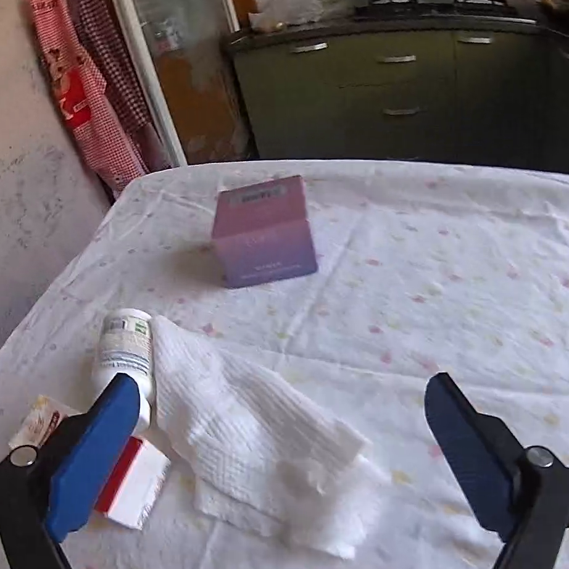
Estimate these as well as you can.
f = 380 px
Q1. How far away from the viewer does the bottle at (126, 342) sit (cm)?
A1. 24.1 cm

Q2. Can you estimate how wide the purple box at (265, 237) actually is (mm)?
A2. 76 mm

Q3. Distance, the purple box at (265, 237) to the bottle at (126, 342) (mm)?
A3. 129 mm

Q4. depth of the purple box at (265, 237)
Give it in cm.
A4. 29.1 cm

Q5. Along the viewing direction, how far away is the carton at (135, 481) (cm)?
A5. 18.0 cm

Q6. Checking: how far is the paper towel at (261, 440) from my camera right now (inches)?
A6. 8.2 in

